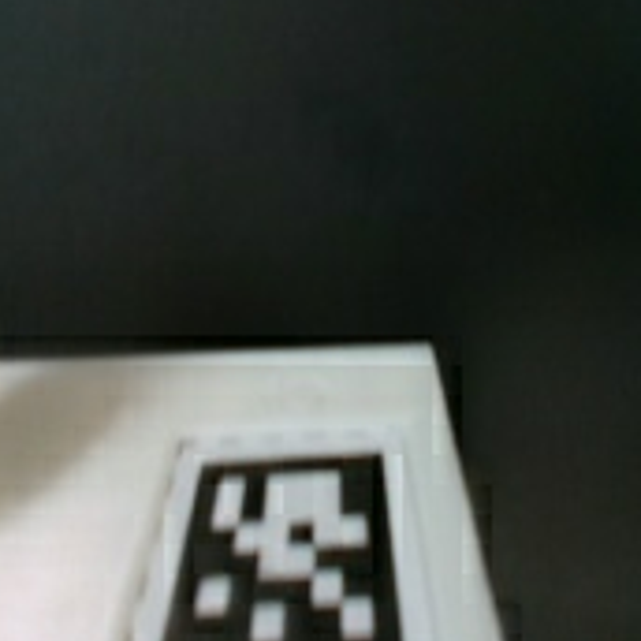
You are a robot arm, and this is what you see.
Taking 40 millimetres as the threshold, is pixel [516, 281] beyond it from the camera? yes
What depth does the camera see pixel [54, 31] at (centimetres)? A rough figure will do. 9
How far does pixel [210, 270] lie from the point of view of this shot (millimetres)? 95
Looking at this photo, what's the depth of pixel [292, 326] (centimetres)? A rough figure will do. 10
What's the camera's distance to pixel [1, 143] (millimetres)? 93
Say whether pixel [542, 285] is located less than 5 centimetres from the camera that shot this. no
